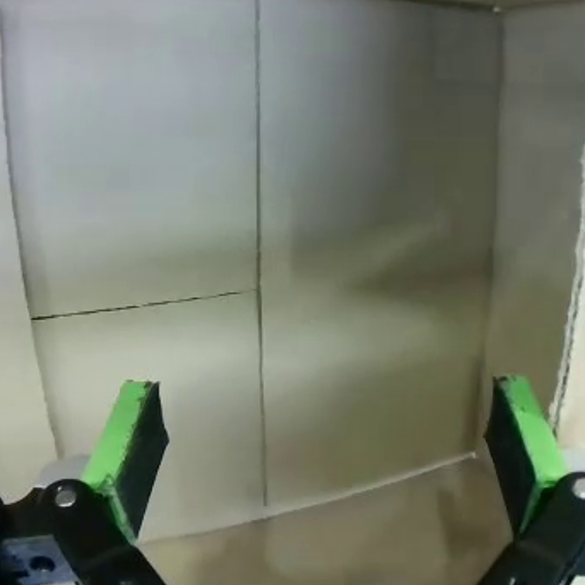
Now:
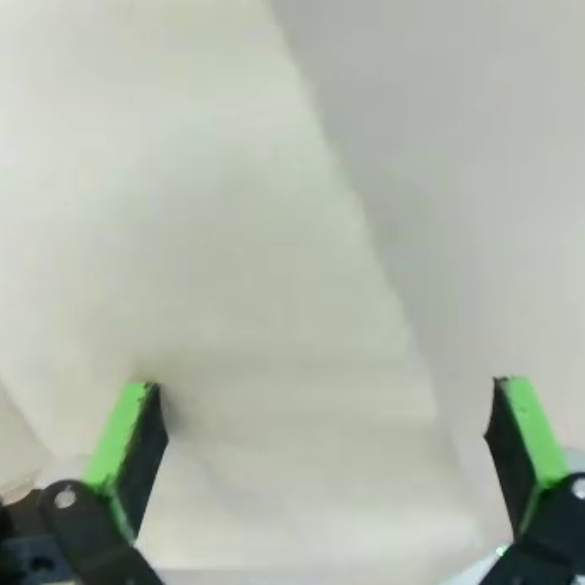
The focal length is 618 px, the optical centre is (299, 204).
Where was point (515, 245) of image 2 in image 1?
out of view
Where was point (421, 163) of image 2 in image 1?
out of view
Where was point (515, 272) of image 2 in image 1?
out of view
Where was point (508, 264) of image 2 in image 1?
out of view
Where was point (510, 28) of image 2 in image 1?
out of view
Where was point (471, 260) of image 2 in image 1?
out of view
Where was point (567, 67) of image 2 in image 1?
out of view
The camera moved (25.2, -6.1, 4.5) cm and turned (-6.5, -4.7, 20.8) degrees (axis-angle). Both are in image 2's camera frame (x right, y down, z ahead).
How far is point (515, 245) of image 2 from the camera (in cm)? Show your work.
In image 1: out of view, so can't triangulate
Depth ≈ 35.4 cm
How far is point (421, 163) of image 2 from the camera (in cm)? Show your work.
In image 1: out of view, so can't triangulate
Depth ≈ 32.3 cm
